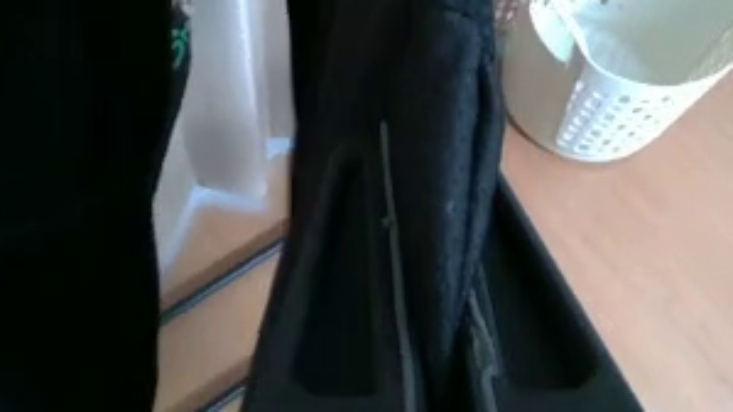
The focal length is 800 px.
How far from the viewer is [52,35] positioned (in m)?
0.318

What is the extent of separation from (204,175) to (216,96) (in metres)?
0.271

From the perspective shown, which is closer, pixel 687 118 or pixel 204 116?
pixel 204 116

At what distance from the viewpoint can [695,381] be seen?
1340mm

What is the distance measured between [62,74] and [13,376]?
13.6cm

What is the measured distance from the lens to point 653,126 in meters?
1.332

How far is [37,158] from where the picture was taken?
1.032ft

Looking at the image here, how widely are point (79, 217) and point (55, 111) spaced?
0.155 ft

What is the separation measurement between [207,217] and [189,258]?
0.260ft

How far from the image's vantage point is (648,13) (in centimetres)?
150.6

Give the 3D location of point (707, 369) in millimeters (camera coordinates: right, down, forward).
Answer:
(570, 273, 1352)

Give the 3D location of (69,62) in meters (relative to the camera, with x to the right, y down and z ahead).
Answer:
(-0.124, -0.060, 0.329)

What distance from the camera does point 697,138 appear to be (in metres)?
1.525

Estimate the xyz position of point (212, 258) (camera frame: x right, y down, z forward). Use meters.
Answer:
(-0.257, 0.087, 1.327)

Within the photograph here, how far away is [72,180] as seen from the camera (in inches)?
13.02

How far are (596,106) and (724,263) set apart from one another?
413 millimetres

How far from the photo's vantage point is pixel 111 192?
0.353 m

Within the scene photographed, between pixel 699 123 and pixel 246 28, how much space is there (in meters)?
0.988

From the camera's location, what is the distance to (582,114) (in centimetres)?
129.5
